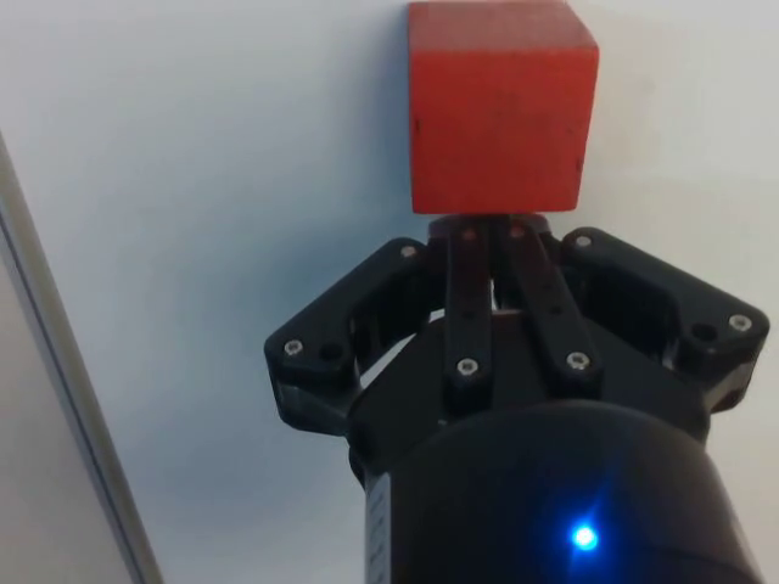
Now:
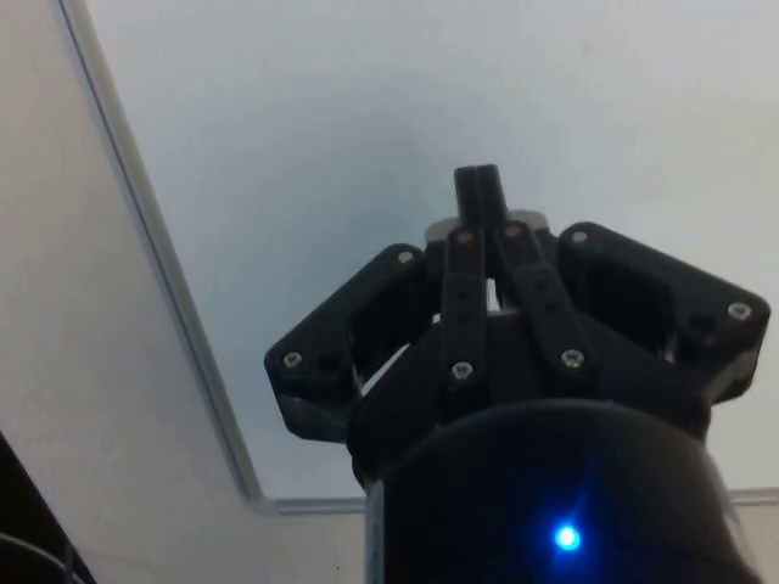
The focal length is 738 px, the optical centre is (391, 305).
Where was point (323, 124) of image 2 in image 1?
[283, 166]
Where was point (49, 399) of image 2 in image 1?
out of view
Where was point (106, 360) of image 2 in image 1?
out of view
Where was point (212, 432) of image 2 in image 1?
[105, 530]
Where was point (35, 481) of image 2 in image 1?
out of view
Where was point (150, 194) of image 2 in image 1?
[32, 243]
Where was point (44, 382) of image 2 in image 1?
out of view
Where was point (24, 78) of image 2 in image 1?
out of view
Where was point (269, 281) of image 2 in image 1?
[194, 357]
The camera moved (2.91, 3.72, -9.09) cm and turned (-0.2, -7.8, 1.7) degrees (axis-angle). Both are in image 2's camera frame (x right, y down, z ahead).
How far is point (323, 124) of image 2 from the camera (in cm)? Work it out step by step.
Match in image 1: (283, 166)
Lens distortion: small
Corrected for the turn = (283, 166) rotated by (0.2, 7.8, -1.7) degrees = (380, 167)
Parallax in x = 380 - 323 = 57 px
Pixels from centre = 380 - 391 = -11 px
Depth = (focal length × move right - pixels from centre × move ahead) / parallax = (738 × 2.91 - (-11) × (-9.09)) / 57 = (2147.58 - 99.99) / 57 = 2047.59 / 57 = 35.9 cm
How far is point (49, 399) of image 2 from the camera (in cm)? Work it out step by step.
Match in image 1: out of view, so can't triangulate
Estimated depth ≈ 51.2 cm
